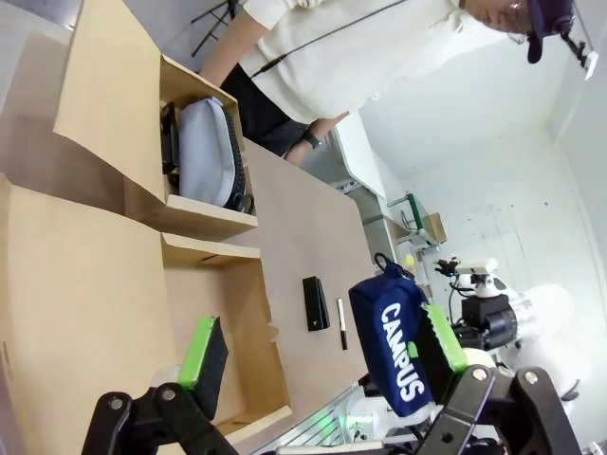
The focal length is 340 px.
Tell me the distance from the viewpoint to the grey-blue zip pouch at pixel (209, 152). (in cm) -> 48.0 centimetres
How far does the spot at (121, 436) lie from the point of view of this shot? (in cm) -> 7.1 centimetres
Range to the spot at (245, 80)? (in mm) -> 786 millimetres
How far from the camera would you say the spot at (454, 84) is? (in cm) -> 230.8 centimetres
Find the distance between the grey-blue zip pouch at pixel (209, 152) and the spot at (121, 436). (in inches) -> 17.8 inches
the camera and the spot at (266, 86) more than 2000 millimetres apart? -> No
